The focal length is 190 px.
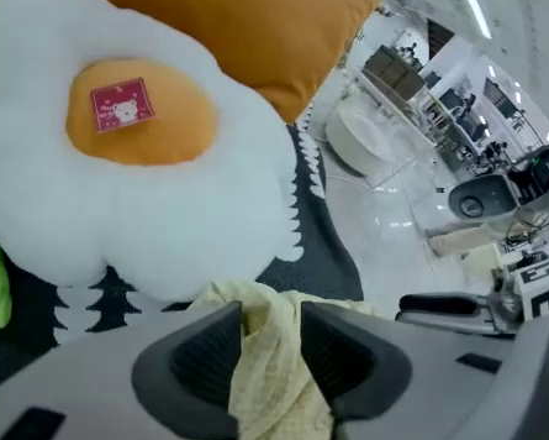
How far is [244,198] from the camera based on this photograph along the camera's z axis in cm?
15.1

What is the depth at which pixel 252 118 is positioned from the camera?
0.614 feet

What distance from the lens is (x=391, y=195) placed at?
1.186 metres

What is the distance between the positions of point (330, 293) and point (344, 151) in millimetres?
951

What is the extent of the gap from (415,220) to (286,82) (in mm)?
1433

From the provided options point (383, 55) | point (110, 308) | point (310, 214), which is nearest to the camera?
point (110, 308)

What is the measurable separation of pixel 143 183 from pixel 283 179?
0.513ft

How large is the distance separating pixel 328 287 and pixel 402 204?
1335mm

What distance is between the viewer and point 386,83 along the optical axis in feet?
6.951

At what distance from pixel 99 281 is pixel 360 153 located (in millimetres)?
1100

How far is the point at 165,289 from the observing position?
11.2cm

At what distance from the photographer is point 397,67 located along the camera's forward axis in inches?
74.52

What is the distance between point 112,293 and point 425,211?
75.10 inches

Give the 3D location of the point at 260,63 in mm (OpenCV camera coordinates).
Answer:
(-17, -212, 207)

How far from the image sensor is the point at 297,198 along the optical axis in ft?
0.819

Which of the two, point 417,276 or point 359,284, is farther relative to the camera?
point 417,276

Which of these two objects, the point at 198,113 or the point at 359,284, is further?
the point at 359,284

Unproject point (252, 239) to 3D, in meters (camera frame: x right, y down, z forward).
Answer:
(-0.018, 0.015, 0.146)

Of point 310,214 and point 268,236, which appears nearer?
point 268,236

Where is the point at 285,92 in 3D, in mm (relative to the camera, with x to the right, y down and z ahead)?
(18, -193, 247)

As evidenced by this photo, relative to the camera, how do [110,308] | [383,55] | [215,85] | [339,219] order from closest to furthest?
[110,308] < [215,85] < [339,219] < [383,55]

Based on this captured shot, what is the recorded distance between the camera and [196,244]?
0.120 meters

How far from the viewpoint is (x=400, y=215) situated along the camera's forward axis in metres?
1.130
